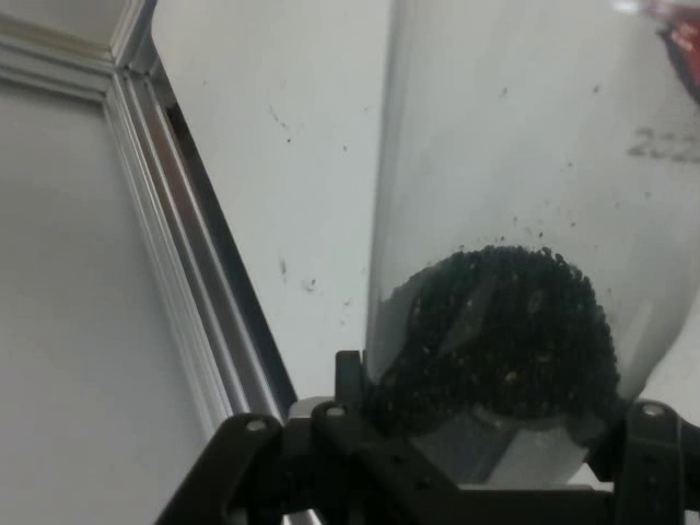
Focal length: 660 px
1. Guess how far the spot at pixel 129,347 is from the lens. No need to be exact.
About 67 cm.
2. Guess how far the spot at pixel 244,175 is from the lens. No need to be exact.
About 55 cm.
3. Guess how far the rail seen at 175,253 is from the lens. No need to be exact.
About 73 cm.
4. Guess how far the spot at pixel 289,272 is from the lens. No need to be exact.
About 49 cm.
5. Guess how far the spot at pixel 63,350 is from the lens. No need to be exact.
About 63 cm.
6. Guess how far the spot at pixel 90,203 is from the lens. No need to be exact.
About 79 cm.
